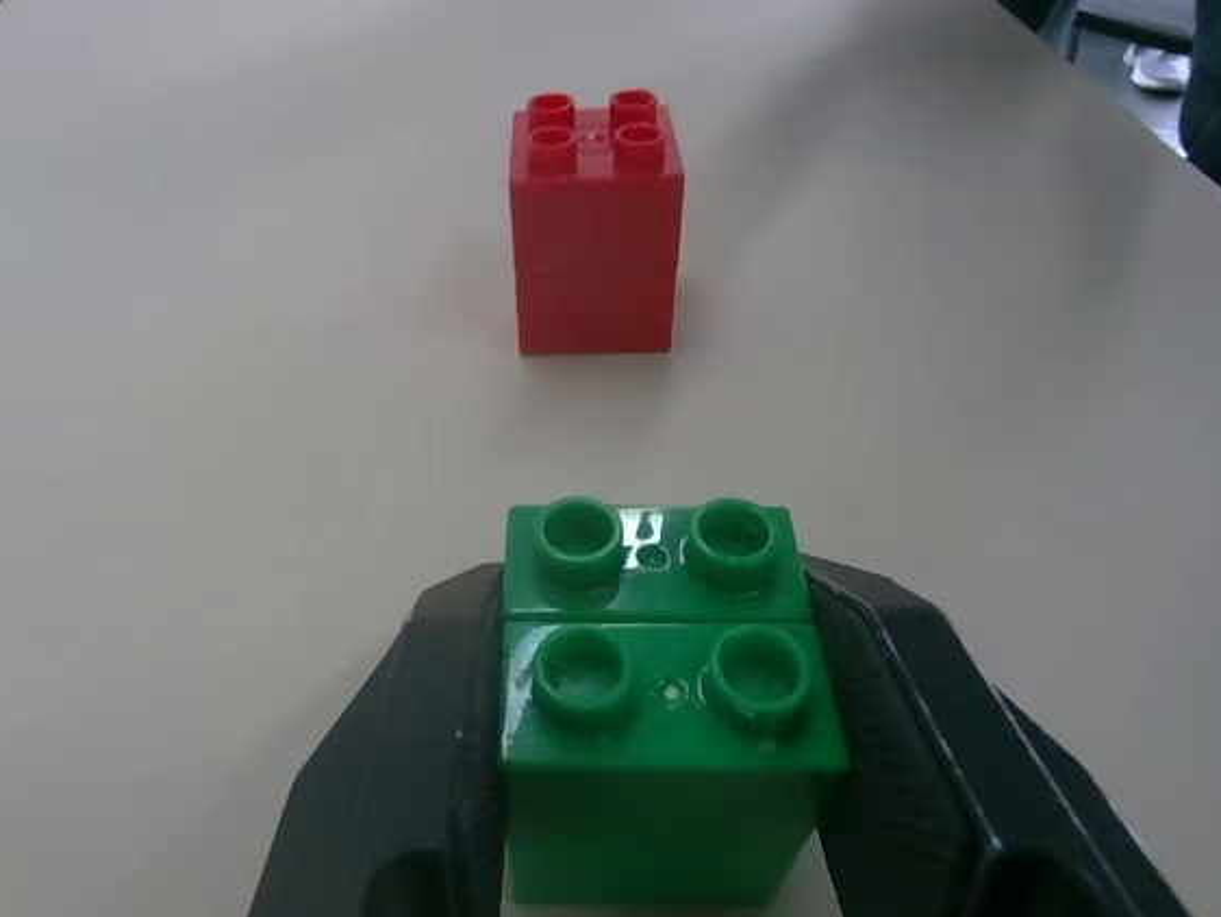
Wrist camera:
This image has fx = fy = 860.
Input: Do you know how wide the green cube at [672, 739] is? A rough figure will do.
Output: The physical width of the green cube at [672, 739] comes out to 30mm.
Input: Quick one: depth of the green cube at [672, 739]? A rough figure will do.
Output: The distance from the camera to the green cube at [672, 739] is 74mm.
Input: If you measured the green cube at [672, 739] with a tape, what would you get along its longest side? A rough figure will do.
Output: Based on the photo, the length of the green cube at [672, 739] is estimated at 42mm.
